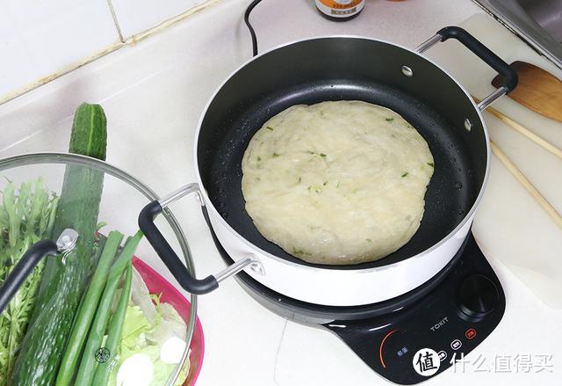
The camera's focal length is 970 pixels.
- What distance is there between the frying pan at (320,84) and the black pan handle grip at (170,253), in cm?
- It's about 34.2 cm.
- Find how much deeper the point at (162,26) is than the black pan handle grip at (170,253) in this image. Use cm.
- Looks like 26.7 cm.
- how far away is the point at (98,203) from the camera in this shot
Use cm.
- About 97.0 cm from the camera.
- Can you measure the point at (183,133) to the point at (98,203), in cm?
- approx 21.4 cm
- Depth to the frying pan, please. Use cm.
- Maybe 114.9 cm.
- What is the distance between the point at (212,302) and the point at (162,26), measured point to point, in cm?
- Roughly 35.2 cm.
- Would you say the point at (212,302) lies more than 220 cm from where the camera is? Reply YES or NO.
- NO
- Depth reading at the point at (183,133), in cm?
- Its depth is about 115.6 cm.
